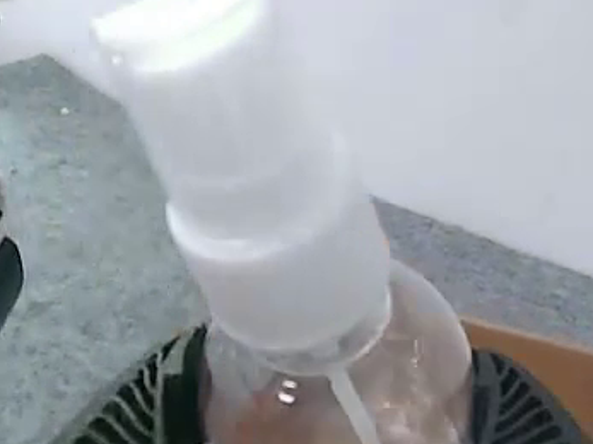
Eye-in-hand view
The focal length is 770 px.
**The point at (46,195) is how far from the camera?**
The depth is 53.9 centimetres.

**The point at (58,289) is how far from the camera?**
The depth is 44.9 centimetres.

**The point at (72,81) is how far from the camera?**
The depth is 71.3 centimetres.

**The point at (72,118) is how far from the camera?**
The depth is 64.9 centimetres.

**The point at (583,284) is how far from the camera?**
The depth is 48.0 centimetres.

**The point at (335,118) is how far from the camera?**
The depth is 56.9 centimetres.

